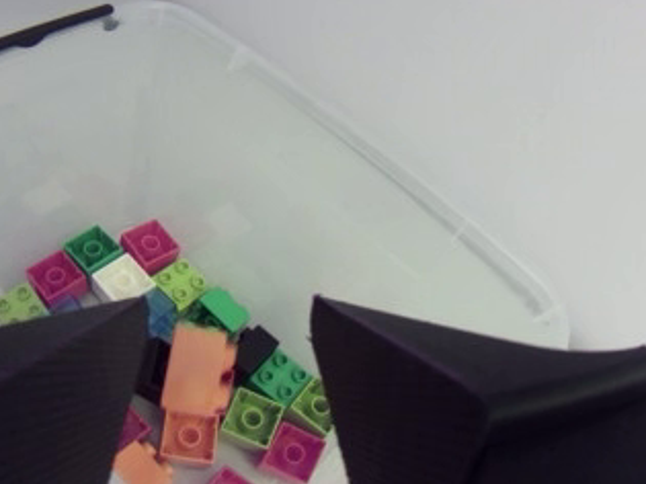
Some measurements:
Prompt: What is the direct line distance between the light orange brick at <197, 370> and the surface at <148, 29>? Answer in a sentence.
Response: The direct distance between the light orange brick at <197, 370> and the surface at <148, 29> works out to 20.2 cm.

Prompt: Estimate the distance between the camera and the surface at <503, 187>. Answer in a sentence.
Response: Seen from the camera, the surface at <503, 187> lies at a depth of 43.2 cm.

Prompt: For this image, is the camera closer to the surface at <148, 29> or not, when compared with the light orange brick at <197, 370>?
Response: Yes.

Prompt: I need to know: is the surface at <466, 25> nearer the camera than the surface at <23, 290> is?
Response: No.

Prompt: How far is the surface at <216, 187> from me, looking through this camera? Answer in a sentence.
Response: The distance from the camera to the surface at <216, 187> is 26.7 cm.

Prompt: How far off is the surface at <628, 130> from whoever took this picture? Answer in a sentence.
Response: Looking through the camera, the surface at <628, 130> is about 33.1 cm away.

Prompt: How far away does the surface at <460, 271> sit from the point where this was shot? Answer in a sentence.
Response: The depth of the surface at <460, 271> is 21.1 cm.

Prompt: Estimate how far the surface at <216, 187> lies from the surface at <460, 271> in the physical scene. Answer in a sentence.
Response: distance from the surface at <460, 271> to the surface at <216, 187> is roughly 14.6 cm

